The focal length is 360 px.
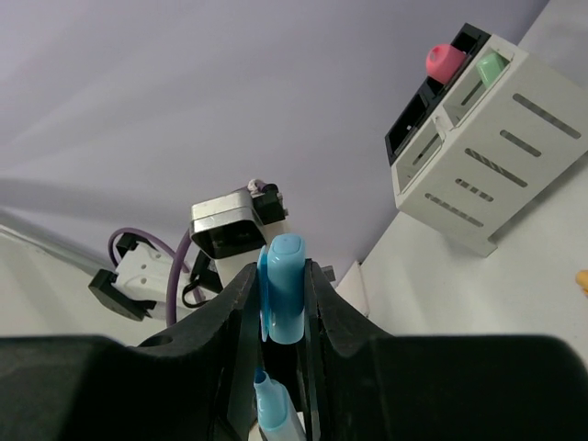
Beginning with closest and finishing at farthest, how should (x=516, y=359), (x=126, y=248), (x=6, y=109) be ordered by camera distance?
(x=516, y=359) < (x=126, y=248) < (x=6, y=109)

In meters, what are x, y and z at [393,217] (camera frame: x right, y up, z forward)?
(0.202, 0.012, 0.752)

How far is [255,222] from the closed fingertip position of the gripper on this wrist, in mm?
81

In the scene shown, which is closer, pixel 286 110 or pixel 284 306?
pixel 284 306

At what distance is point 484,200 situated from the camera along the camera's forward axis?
15.23 inches

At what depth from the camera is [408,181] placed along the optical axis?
0.45m

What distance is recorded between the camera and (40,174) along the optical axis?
0.76 metres

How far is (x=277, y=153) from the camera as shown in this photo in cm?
71.2

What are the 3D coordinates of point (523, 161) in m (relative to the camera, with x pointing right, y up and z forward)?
(0.225, 0.061, 0.356)

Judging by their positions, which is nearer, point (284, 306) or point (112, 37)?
point (284, 306)

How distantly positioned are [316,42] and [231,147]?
0.25m

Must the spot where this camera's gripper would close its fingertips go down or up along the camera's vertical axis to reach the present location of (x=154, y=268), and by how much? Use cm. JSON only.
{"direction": "down", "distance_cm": 3.6}

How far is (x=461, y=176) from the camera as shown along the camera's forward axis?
1.233 feet

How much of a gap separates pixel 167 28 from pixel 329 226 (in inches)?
18.76

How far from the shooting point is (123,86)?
0.67 metres

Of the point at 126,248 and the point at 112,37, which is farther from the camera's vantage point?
the point at 112,37

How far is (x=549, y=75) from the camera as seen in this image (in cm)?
31.0

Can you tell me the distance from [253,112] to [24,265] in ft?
2.05

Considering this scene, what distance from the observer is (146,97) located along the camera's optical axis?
678 millimetres

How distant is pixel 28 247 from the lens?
2.565 feet

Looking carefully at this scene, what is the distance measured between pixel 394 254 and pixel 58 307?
779mm

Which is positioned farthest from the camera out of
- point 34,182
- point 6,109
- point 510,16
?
point 34,182

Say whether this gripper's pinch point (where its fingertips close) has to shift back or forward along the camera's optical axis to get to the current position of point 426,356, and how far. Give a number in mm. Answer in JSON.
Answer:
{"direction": "back", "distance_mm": 117}

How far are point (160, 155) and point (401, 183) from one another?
499 mm

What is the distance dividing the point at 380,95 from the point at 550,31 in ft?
0.85

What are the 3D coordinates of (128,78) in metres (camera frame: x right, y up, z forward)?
(-0.310, 0.267, 0.665)

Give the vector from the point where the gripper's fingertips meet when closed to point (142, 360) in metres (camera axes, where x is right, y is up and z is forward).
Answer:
(-0.009, 0.007, -0.117)
